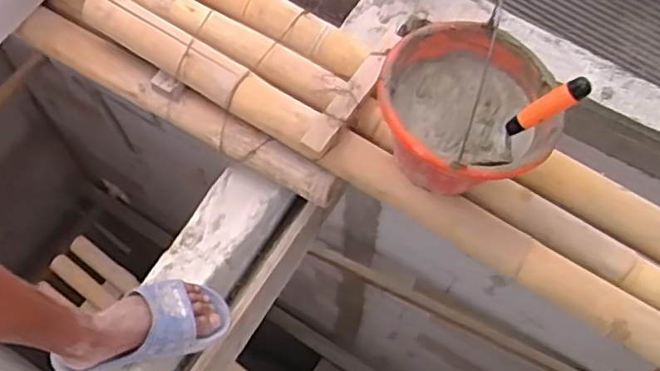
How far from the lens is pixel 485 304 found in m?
2.21

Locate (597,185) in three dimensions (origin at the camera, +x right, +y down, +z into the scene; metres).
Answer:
(0.420, -0.001, 1.025)

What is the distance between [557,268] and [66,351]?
705mm

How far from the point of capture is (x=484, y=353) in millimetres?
2662

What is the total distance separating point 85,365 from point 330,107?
51.6 centimetres

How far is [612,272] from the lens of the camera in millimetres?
978

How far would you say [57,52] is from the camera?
1.15m

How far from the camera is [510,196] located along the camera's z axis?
3.278ft

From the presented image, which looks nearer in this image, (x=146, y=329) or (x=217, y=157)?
(x=146, y=329)

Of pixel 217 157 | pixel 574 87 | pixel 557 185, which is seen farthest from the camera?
pixel 217 157

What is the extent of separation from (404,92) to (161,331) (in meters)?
0.49

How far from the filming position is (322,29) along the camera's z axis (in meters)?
1.08

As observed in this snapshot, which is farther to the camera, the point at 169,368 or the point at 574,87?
the point at 169,368

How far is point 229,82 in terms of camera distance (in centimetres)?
102.0

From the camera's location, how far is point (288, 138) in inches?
39.53

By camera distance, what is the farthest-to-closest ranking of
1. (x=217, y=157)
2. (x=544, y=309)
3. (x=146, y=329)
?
1. (x=217, y=157)
2. (x=544, y=309)
3. (x=146, y=329)

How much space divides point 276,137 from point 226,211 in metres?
0.16

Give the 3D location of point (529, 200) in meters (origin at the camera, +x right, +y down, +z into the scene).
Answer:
(0.309, 0.022, 1.005)

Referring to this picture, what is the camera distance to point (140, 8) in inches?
41.55

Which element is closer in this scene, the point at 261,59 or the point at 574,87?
the point at 574,87

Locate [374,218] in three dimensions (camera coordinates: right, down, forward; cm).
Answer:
(15.0, 11.1, 219.5)

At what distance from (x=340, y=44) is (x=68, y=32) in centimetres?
49.1

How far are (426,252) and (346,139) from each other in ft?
4.23
